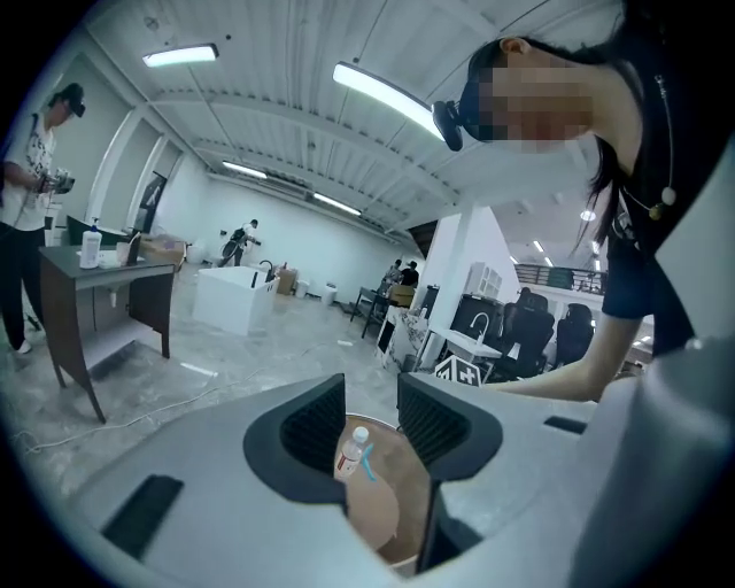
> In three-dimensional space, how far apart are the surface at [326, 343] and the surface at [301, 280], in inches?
104.6in
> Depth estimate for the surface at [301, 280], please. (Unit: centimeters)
443.3cm
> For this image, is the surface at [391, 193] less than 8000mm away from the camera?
yes
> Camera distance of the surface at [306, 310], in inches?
137.0in
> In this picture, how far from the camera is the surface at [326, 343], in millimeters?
2300mm
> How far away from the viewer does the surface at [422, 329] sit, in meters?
2.229m
